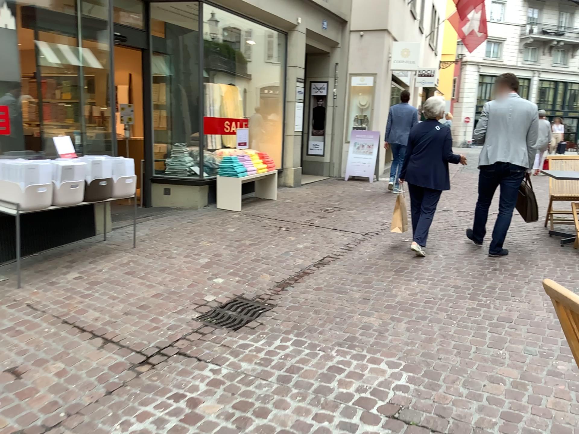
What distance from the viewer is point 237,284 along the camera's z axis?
4.19 m

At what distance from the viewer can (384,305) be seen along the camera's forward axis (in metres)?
3.67

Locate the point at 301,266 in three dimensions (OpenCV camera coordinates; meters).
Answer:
(0.16, 0.48, 4.66)

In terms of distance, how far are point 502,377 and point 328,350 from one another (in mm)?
985

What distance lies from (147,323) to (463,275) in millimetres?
2720

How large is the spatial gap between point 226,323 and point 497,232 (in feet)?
9.62

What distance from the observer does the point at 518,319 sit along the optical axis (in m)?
3.33

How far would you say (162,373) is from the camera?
2.81 m

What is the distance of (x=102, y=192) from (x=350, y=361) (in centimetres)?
298

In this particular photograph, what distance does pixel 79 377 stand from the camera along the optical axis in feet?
9.07

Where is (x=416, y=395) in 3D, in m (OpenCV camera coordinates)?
(0.67, 0.91, 2.46)

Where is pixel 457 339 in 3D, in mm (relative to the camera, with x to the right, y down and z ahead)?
(1094, 775, 3059)

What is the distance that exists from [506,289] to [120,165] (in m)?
3.71

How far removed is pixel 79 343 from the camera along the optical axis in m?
3.15

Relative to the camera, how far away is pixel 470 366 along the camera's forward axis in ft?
8.91

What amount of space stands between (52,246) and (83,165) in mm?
1034

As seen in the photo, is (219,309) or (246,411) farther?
(219,309)

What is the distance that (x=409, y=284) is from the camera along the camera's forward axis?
4.10 metres

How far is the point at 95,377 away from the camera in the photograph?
277 centimetres
